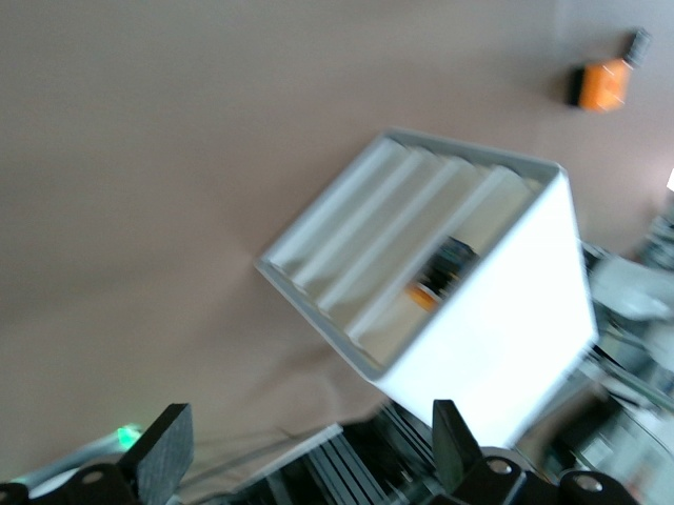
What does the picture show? A tilted view from a gripper shows a white, ridged container holding a small orange and black object, with a similarly coloured object on the brownish surface nearby.
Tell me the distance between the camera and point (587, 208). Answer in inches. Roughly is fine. 40
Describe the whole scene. A white box with a grey rim and ridged interior sits on a plain brownish surface, with a small orange and black object inside it. Another orange and black object lies on the surface at the upper right. Dark gripper fingers show along the bottom edge, and there is blurry clutter at the lower right.
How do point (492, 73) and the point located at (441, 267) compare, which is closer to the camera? point located at (441, 267)
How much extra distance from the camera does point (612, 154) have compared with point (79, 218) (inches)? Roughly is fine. 21
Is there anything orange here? Yes, there are orange and black objects in view.
